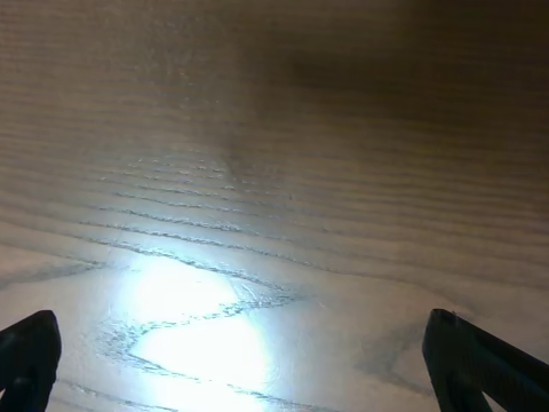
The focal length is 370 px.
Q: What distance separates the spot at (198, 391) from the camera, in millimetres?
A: 201
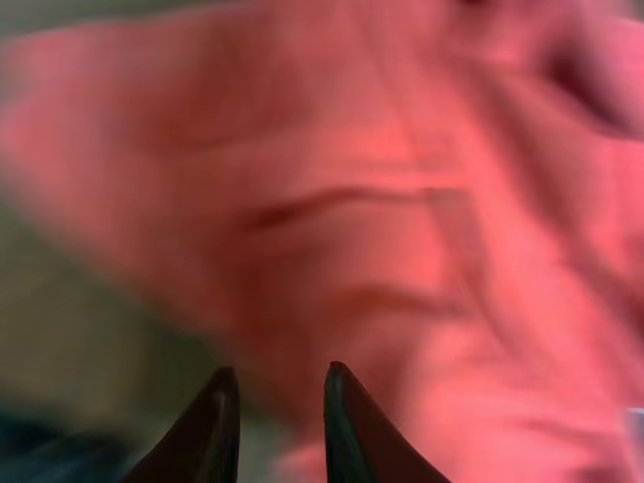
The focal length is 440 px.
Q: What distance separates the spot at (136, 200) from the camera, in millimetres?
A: 145
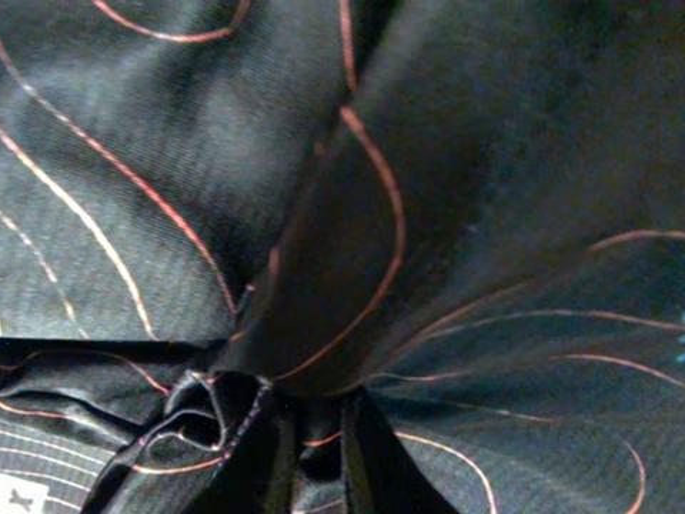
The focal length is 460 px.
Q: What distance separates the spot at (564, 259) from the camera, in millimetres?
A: 85
